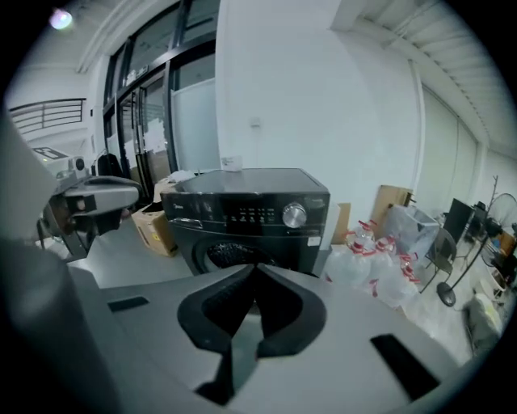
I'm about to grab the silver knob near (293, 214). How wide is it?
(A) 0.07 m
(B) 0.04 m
A
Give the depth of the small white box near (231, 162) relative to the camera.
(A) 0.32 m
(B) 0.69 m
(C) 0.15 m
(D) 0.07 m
B
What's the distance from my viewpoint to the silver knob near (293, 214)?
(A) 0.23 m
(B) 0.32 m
B
